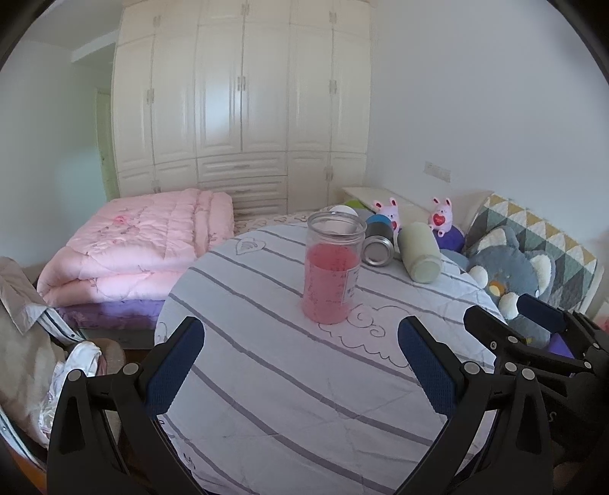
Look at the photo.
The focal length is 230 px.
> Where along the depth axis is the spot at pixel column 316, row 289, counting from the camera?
10.8 in.
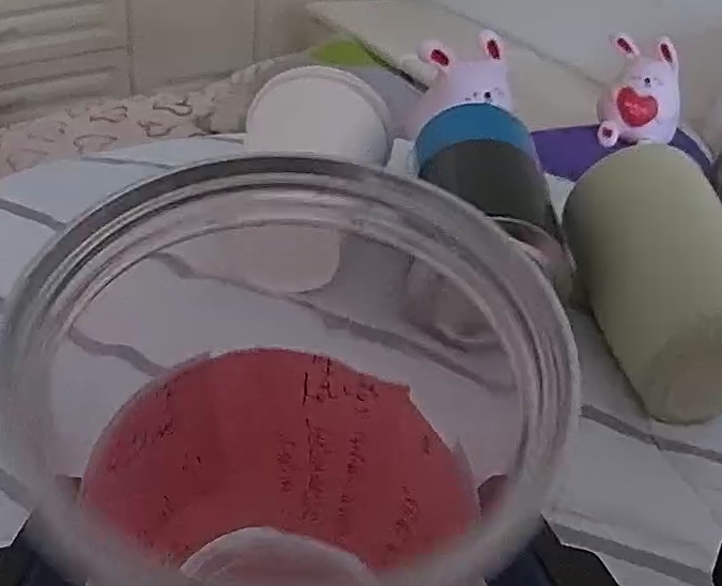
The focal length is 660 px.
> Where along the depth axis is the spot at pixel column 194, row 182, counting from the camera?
3.6 in.
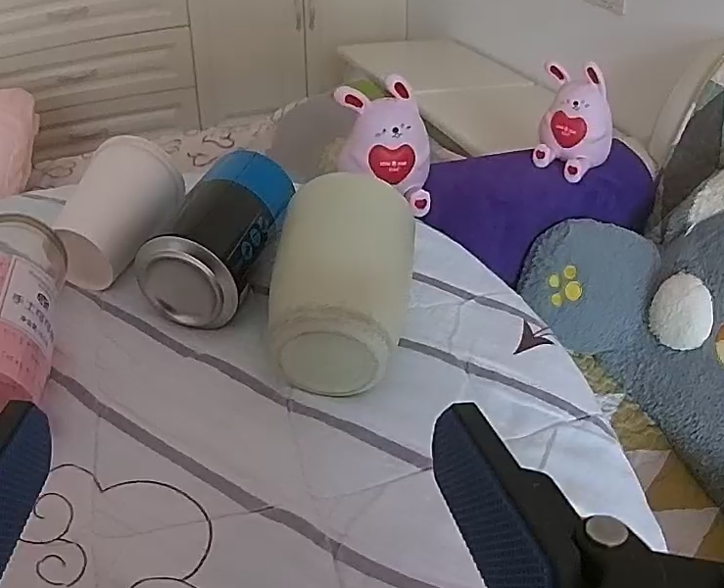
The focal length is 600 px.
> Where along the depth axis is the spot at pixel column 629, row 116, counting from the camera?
47.3 in.
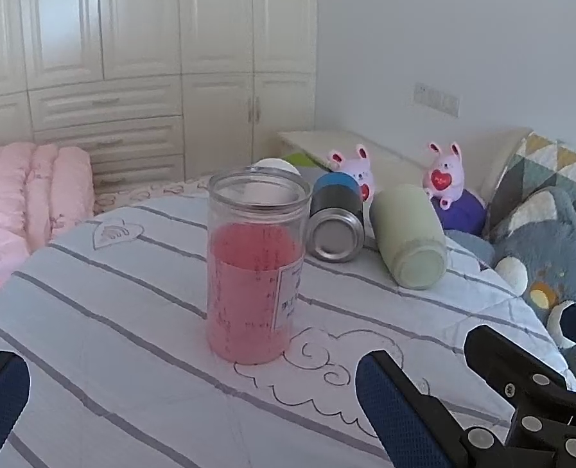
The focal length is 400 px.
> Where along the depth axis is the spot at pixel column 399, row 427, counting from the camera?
3.5 in.
